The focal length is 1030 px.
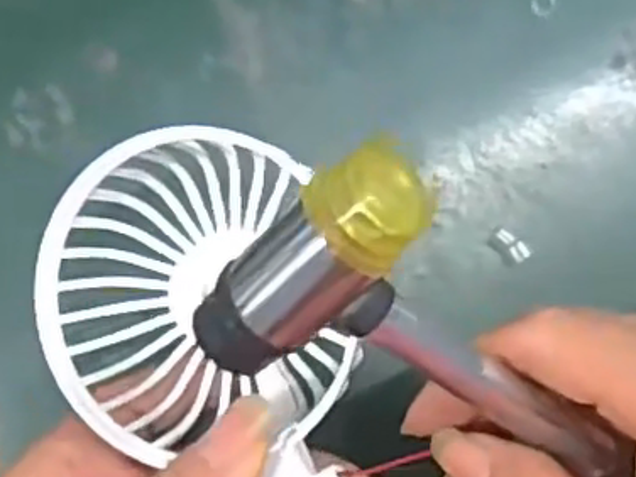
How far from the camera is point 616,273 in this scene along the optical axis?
34.9 cm

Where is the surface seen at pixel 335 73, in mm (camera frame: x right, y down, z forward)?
(6, -55, 351)

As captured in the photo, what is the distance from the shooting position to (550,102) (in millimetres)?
353

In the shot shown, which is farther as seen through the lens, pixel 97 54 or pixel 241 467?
pixel 97 54

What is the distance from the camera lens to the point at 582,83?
0.353m

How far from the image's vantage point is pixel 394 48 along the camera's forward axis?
0.352 metres

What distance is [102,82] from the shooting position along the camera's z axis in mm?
342

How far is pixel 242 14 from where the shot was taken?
348 mm

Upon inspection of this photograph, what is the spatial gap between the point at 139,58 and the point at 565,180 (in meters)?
0.148

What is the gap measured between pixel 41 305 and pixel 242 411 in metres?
0.064

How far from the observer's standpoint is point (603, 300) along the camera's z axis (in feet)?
1.141

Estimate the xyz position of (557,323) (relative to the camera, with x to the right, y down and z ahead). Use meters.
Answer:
(0.056, 0.020, 0.238)

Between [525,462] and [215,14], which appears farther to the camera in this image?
[215,14]

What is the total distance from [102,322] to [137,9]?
0.357ft

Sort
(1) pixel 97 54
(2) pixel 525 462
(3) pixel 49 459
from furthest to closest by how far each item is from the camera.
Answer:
(1) pixel 97 54 → (3) pixel 49 459 → (2) pixel 525 462

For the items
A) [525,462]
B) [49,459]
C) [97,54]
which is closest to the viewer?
[525,462]

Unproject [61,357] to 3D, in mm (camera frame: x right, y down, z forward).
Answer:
(-70, 33, 286)

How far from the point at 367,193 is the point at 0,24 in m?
0.185

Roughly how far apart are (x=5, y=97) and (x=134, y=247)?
3.17 inches

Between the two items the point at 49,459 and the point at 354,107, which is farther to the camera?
the point at 354,107

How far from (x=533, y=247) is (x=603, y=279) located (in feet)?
0.087

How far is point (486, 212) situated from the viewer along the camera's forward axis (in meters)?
0.349

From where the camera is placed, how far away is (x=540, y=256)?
1.142ft
